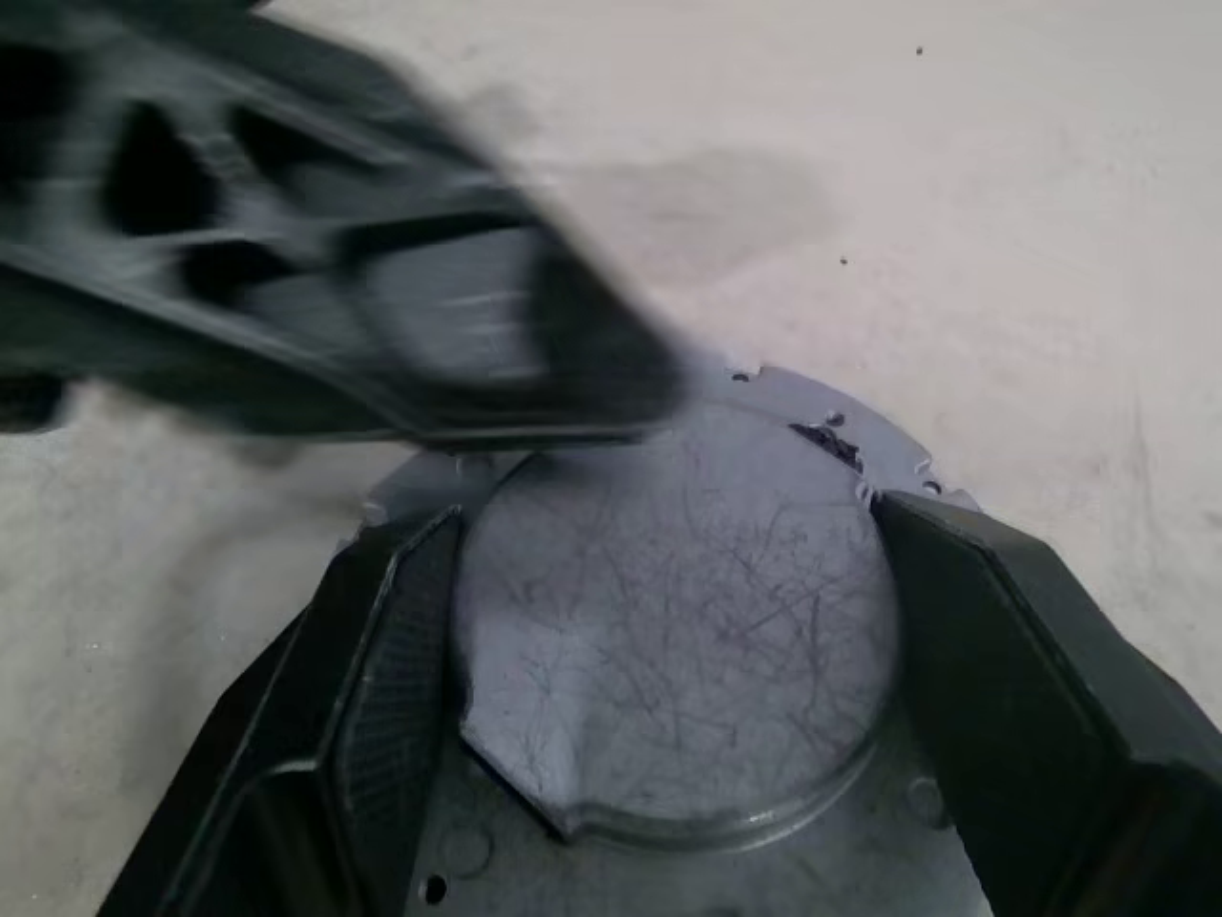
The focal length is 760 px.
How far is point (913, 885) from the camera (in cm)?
8.1
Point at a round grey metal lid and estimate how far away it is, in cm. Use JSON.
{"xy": [676, 629], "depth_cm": 8.9}
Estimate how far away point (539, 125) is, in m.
0.203
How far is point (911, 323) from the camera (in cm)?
15.9
